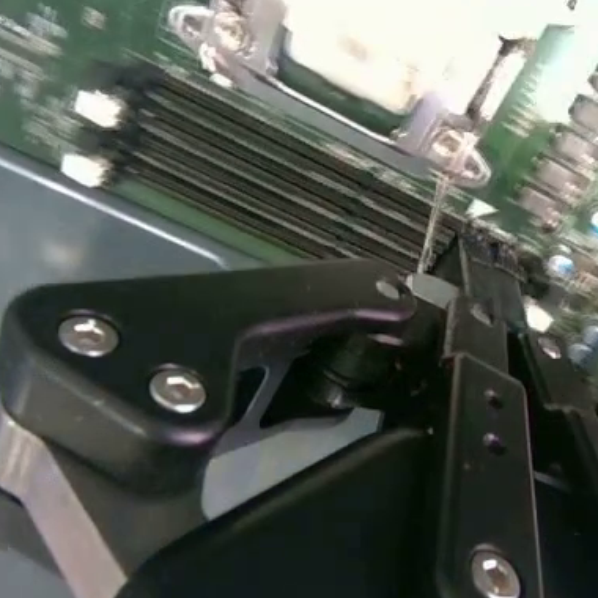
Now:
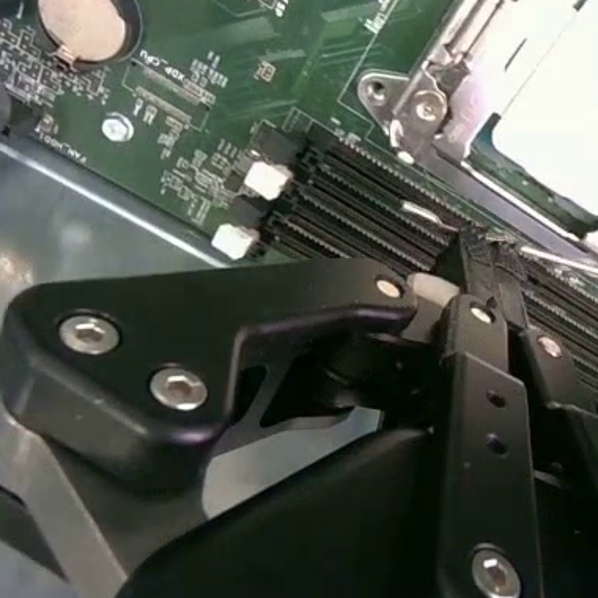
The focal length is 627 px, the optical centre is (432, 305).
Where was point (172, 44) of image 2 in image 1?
[10, 2]
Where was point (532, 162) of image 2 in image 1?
[328, 70]
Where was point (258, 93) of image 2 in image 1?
[94, 40]
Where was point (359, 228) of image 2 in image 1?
[203, 155]
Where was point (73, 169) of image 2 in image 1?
out of view
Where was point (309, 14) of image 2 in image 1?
out of view
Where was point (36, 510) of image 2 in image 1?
on the gripper
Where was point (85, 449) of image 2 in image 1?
on the gripper
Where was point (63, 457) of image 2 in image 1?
on the gripper
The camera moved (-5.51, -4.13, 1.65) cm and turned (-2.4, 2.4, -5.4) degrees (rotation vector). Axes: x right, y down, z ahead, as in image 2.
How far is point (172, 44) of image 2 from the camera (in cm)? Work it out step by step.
Same point in image 1: (10, 2)
Lens distortion: too large to triangulate
Depth by eye: about 15.2 cm
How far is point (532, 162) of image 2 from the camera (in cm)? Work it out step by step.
Same point in image 1: (328, 70)
Lens distortion: small
Without the rotation = (328, 70) rotated by (2.4, -2.4, 5.4) degrees = (323, 27)
Disparity in x = 323 - 532 = -209 px
Pixels from centre = 323 - 432 = -109 px
Depth = (focal length * move right - pixels from centre * move ahead) / disparity = (627 * (-5.51) - (-109) * 1.65) / (-209) = (-3454.77 - (-179.85)) / (-209) = -3274.92 / (-209) = 15.7 cm
